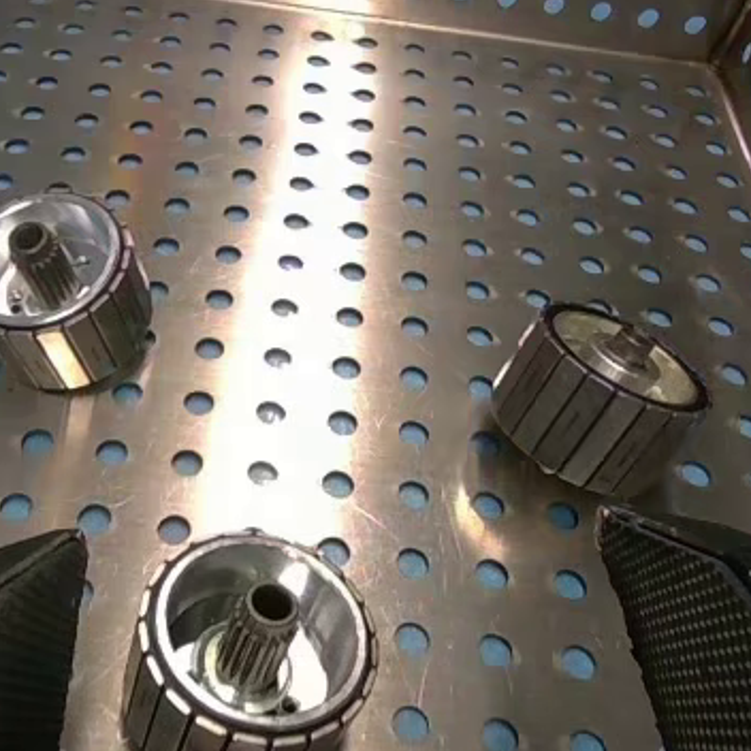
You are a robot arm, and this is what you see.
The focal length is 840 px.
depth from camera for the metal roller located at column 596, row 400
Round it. around 6 inches
